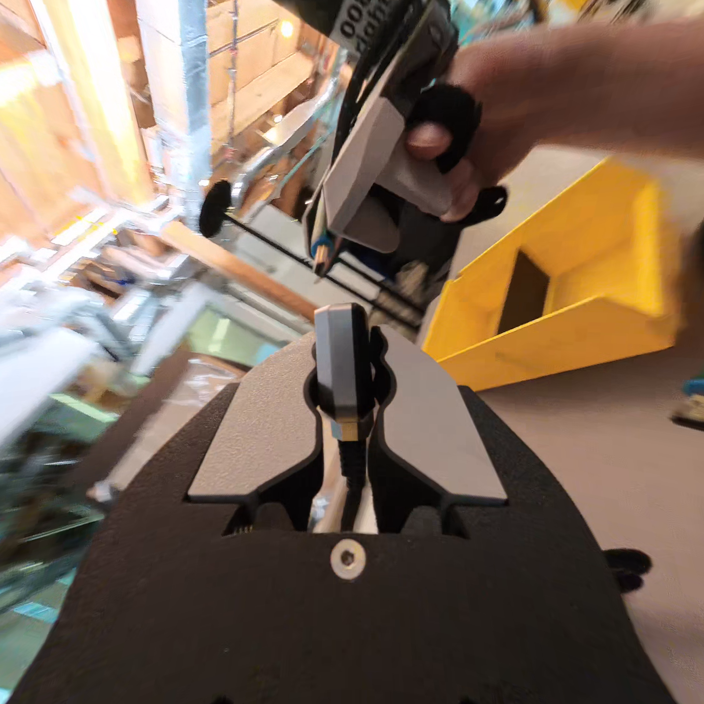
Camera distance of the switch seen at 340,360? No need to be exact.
approx. 10 cm

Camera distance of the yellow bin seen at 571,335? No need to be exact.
approx. 29 cm

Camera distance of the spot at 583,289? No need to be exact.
approx. 40 cm

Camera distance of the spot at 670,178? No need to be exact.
approx. 37 cm

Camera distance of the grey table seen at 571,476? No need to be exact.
approx. 29 cm

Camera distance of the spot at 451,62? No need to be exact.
approx. 15 cm

